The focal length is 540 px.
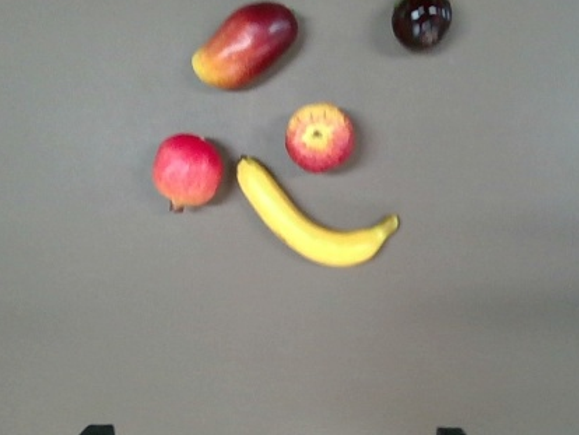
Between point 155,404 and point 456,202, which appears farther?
point 155,404

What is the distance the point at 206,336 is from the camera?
2.197ft

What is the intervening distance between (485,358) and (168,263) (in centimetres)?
39.6

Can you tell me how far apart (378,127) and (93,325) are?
0.431 meters

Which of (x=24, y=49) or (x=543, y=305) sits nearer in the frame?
(x=543, y=305)

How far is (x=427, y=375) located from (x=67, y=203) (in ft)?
1.598

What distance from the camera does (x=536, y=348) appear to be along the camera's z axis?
0.605 m

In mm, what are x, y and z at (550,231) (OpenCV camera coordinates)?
(291, 16, 593)

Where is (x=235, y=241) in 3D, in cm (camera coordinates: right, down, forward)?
(-6.4, 2.9, 65.3)

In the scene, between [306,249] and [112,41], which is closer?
[306,249]

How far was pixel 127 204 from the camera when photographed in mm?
671

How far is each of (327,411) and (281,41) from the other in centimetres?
43.4

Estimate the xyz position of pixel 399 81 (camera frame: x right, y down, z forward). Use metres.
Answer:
(0.122, -0.150, 0.606)

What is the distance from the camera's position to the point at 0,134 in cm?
68.9

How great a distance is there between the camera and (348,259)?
601mm

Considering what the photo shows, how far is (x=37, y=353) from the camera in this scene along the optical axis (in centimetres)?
71.0

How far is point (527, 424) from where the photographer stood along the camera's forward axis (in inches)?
24.15

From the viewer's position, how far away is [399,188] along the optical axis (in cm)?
61.6

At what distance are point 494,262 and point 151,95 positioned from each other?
442 millimetres

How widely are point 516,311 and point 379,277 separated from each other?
6.34 inches

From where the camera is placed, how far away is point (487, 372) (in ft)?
2.023
